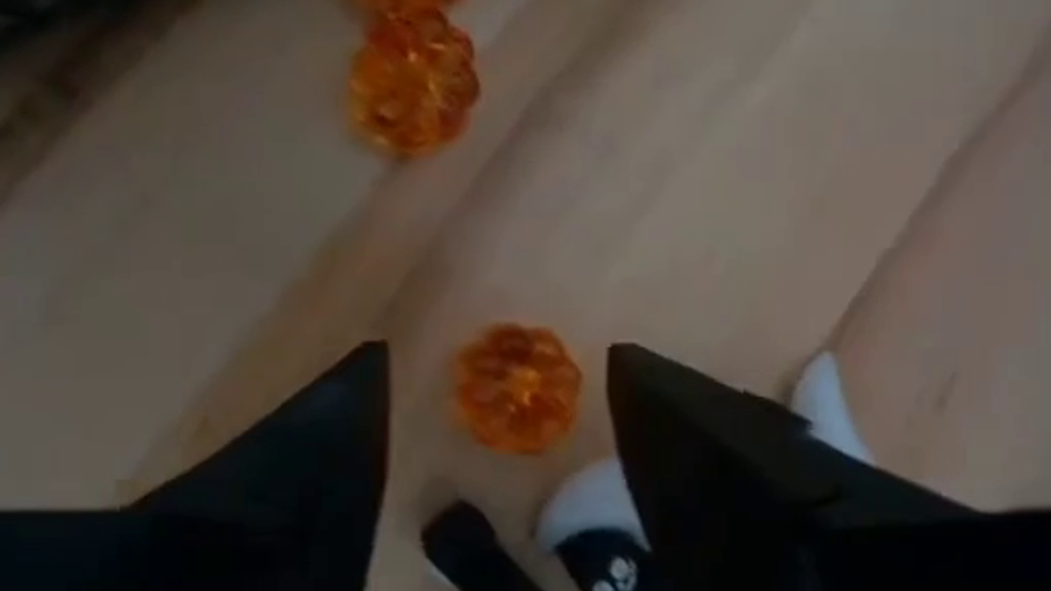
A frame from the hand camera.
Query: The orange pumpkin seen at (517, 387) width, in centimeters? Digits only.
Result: 2.2
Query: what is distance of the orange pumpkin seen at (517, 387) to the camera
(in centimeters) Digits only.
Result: 11.6
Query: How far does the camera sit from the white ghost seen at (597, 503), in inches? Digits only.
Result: 4.9
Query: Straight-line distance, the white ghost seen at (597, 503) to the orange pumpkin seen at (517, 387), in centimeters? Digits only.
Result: 2.9
